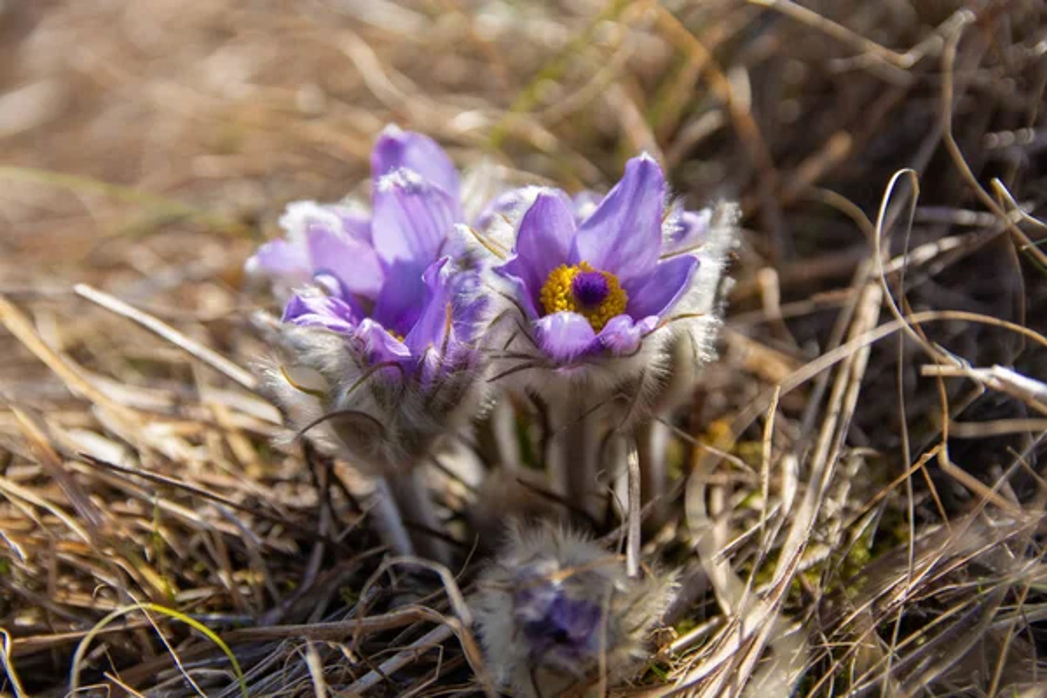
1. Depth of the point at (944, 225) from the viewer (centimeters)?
36.7
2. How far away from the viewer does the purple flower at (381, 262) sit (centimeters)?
29.7
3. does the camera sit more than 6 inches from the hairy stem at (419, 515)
yes
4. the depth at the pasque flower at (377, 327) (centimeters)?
26.7
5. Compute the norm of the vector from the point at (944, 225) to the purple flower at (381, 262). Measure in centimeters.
16.3
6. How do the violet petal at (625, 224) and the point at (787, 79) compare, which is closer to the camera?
violet petal at (625, 224)
